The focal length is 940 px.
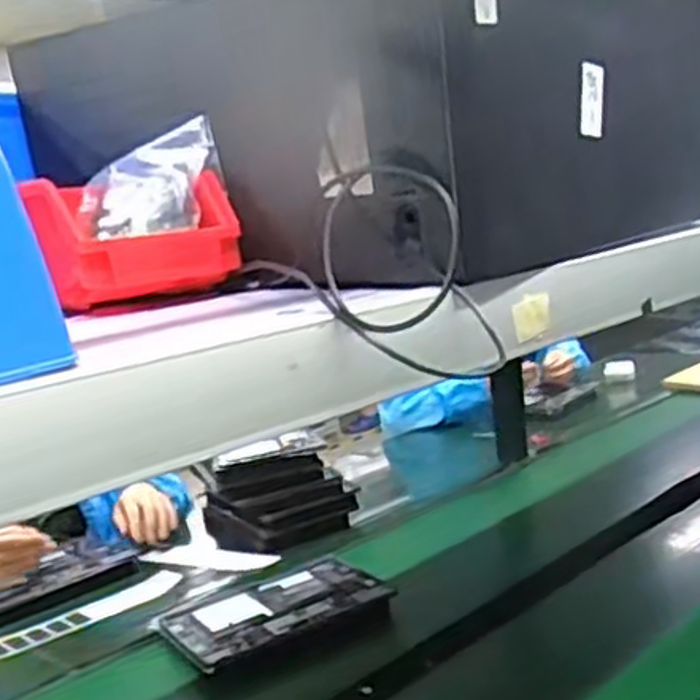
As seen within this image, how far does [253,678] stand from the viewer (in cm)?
108.7

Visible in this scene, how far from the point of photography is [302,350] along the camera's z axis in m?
0.45

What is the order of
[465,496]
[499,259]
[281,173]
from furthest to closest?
[465,496] → [281,173] → [499,259]

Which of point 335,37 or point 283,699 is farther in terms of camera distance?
point 283,699

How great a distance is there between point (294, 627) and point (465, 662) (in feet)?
2.11

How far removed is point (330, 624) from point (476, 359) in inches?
28.85

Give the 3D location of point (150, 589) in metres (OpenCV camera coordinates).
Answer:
(-0.275, 0.332, 1.295)

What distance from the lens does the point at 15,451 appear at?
36.5 centimetres

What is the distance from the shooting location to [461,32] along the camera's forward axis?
1.672ft

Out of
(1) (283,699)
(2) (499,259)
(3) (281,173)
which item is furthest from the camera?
(1) (283,699)

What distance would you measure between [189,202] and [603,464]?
130.8 cm

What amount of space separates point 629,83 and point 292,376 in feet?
1.10

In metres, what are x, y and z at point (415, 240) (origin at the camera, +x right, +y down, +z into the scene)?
(0.038, -0.061, 0.542)

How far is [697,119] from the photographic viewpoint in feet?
2.37

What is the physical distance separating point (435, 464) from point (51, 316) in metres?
1.70

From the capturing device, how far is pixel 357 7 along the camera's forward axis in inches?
21.16

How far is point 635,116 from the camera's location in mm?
644

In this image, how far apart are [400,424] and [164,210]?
57.36 inches

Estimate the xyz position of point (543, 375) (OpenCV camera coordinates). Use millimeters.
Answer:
(449, 59, 2142)

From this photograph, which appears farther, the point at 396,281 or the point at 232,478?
the point at 232,478

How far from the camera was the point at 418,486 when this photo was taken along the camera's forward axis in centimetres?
205.9

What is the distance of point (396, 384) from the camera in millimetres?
461

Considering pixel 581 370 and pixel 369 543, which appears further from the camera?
pixel 581 370
